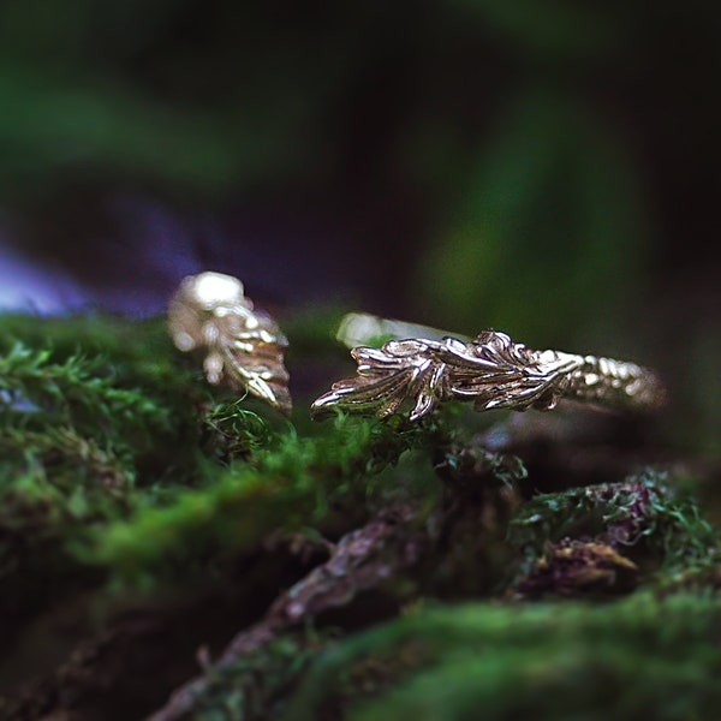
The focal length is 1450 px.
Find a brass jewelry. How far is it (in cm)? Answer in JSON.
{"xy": [484, 377], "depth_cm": 7.6}
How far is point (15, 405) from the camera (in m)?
0.065
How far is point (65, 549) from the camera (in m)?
0.059
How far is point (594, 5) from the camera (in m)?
0.092
